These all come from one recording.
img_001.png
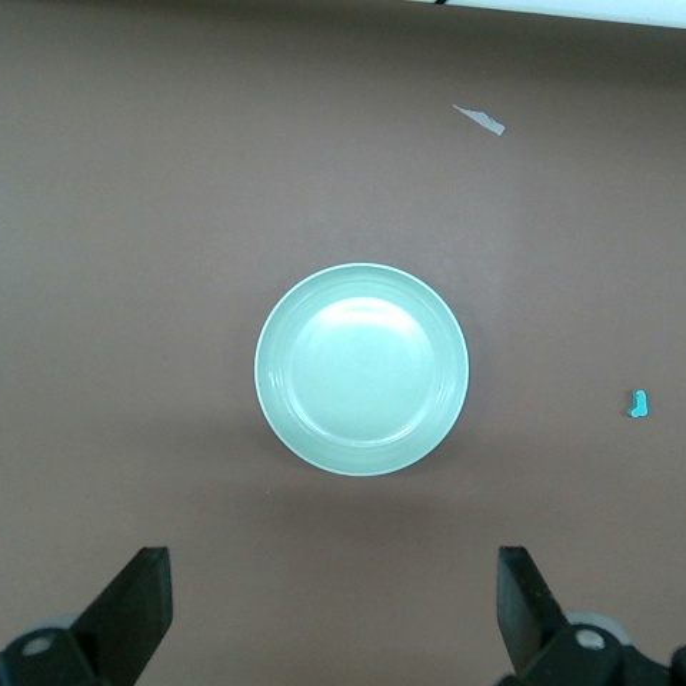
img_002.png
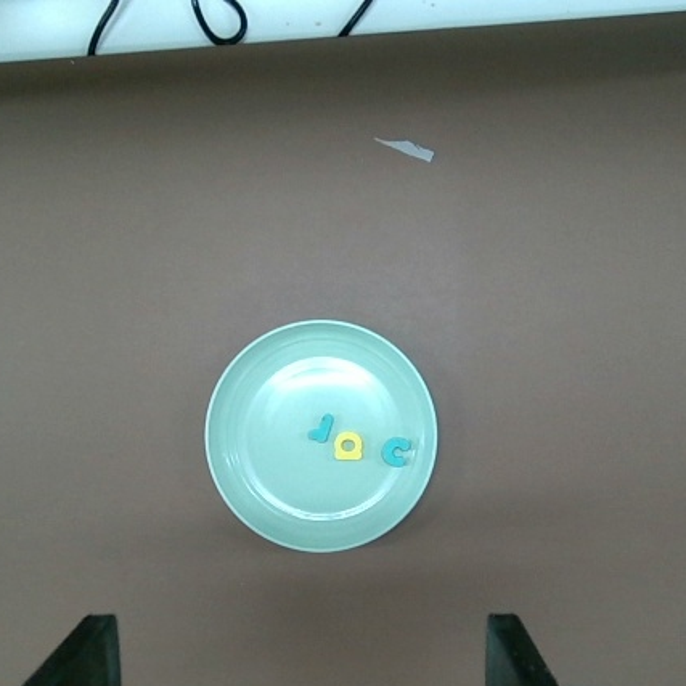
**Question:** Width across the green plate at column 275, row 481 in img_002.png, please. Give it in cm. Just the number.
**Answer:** 19.9

